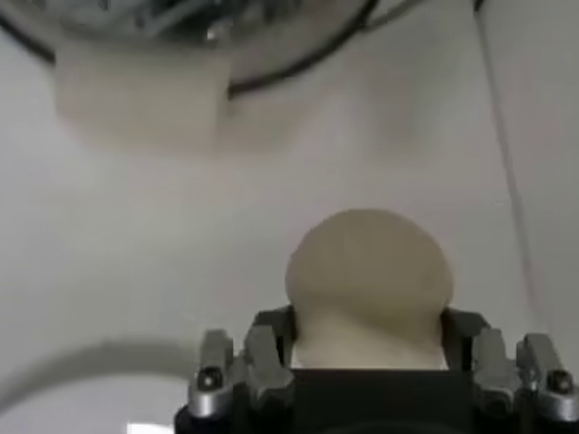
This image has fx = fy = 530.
The point at (238,275) appears at a camera distance of 45 cm.
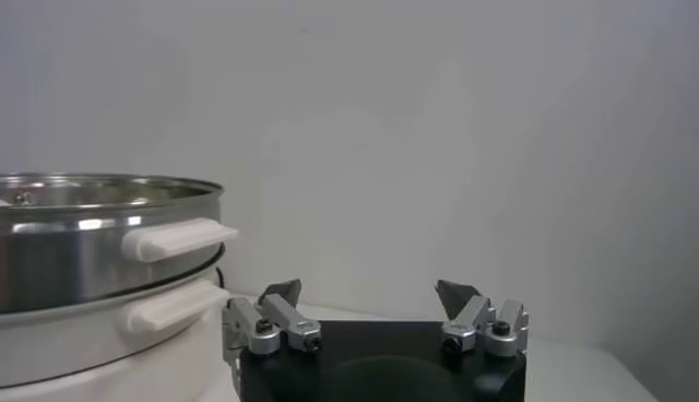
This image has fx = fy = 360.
The point at (304,224) appears at a camera distance of 61 cm.
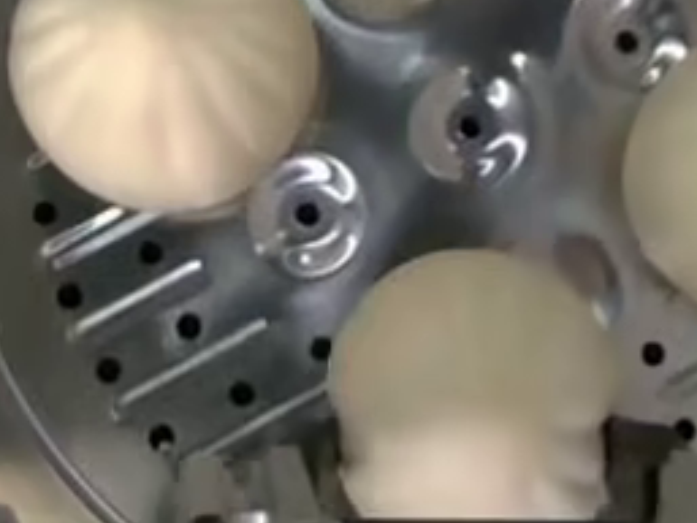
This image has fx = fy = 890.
The point at (267,88) appears at a camera distance of 21 cm.
